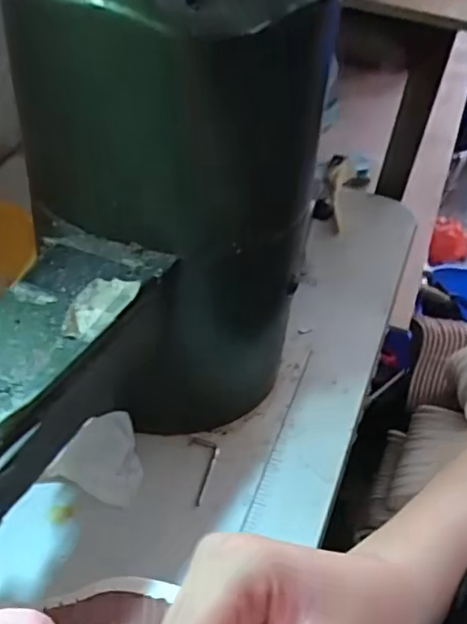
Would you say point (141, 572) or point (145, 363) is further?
point (145, 363)

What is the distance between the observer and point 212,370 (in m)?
0.514

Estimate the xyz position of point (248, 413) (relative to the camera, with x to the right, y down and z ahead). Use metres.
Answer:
(0.013, 0.101, 0.549)

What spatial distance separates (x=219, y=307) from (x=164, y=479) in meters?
0.150

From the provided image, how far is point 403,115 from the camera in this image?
0.784 m

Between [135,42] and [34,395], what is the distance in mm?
189

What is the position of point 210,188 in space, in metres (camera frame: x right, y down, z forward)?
(-0.017, -0.074, 0.433)

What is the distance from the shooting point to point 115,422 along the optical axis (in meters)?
0.483

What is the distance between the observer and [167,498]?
46.9cm

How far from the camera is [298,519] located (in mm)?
473

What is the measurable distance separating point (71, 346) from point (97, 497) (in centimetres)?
18.1

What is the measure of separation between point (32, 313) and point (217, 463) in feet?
0.732

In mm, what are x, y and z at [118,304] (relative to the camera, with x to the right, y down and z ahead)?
(-71, 1, 368)

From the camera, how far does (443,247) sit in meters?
1.897

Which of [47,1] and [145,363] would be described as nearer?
[47,1]

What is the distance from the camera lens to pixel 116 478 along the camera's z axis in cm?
47.3

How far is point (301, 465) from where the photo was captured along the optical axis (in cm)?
51.1

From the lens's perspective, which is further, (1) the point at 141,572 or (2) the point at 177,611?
(1) the point at 141,572

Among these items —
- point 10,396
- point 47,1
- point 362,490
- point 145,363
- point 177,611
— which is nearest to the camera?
point 177,611

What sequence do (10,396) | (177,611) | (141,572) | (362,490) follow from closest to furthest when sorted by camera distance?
(177,611)
(10,396)
(141,572)
(362,490)

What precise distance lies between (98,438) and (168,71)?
27.0 centimetres

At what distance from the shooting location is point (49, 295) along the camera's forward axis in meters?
0.367

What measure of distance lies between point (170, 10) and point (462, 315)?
1.430 meters
